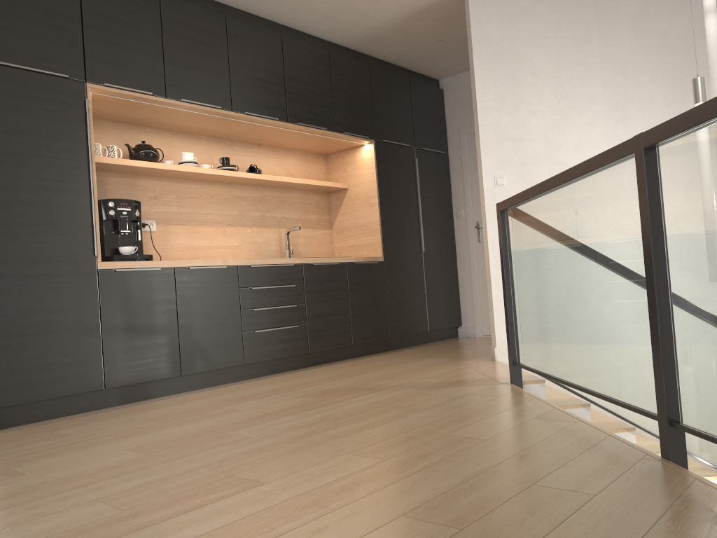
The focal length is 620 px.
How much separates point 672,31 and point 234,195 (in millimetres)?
3545

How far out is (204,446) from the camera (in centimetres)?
250

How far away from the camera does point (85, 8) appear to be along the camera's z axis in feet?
11.9

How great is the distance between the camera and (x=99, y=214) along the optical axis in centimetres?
377

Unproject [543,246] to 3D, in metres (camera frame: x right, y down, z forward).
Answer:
(0.85, -0.11, 2.87)

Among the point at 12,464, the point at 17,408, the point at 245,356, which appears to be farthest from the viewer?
the point at 245,356

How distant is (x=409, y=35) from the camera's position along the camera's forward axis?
17.4 ft

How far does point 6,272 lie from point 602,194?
2.89 m

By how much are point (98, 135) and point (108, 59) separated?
0.69 meters

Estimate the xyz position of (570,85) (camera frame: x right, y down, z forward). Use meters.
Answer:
(1.53, -1.32, 4.49)

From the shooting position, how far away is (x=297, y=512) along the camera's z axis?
5.50 feet

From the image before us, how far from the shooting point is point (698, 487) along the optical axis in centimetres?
164

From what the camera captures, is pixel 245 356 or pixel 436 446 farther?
pixel 245 356

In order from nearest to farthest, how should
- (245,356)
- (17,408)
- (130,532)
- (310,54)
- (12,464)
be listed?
(130,532), (12,464), (17,408), (245,356), (310,54)

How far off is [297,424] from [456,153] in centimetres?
430

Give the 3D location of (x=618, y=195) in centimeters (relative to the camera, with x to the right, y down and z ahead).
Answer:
(89, -25, 212)

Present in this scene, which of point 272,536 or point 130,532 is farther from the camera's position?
point 130,532

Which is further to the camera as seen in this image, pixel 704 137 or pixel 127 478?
pixel 127 478

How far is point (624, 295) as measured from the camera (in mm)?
2131

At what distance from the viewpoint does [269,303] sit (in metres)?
4.52

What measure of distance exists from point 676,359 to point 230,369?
307 centimetres

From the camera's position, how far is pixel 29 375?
3262 mm

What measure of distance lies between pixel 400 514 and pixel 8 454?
1.89 m
